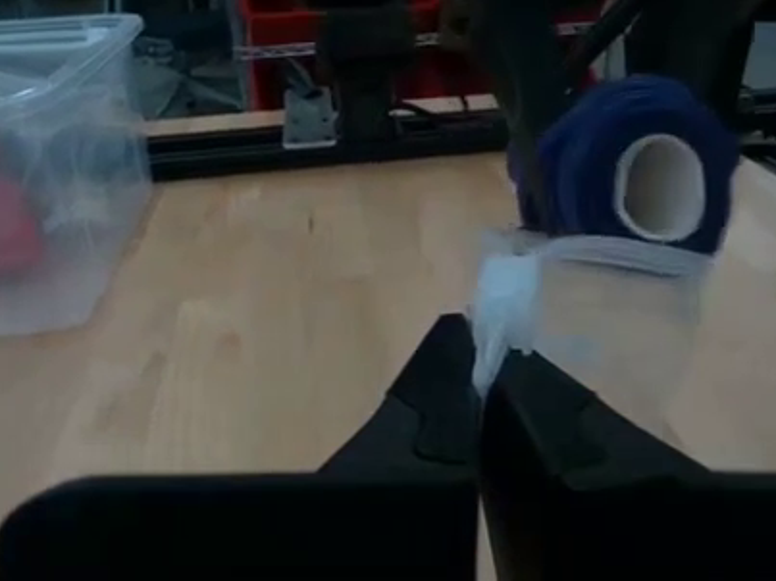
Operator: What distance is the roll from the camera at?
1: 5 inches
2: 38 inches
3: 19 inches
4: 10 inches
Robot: 1
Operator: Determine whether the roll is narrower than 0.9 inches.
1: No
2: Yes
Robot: 1
